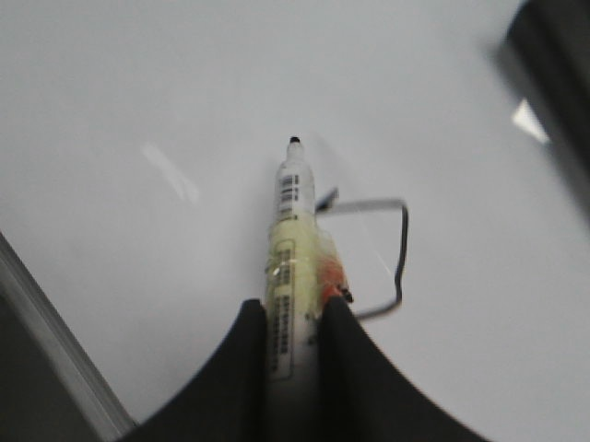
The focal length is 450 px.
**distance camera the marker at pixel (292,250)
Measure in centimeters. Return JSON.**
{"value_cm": 11.9}

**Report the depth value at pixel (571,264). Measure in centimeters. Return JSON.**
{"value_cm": 24.0}

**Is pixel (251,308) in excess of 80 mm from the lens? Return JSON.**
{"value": true}

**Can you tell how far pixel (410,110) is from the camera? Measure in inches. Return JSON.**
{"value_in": 9.5}

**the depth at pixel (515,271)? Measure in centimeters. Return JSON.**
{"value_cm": 23.7}

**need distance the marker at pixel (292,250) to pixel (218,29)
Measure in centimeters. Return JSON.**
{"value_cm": 17.3}

